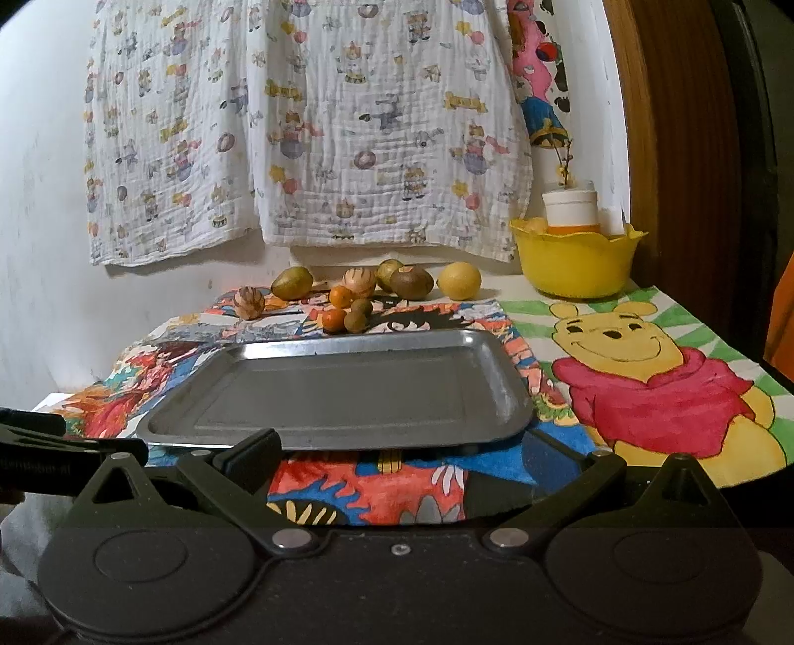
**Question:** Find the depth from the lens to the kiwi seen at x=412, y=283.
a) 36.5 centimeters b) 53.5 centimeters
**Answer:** b)

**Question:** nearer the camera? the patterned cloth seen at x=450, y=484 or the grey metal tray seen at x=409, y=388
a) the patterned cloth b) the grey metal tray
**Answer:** a)

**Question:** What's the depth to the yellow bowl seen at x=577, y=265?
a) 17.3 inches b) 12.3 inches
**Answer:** a)

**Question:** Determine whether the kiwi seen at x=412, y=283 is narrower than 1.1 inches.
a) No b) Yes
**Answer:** a)

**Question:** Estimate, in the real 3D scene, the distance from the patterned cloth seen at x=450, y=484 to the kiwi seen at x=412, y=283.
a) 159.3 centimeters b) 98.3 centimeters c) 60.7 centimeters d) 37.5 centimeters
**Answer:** d)

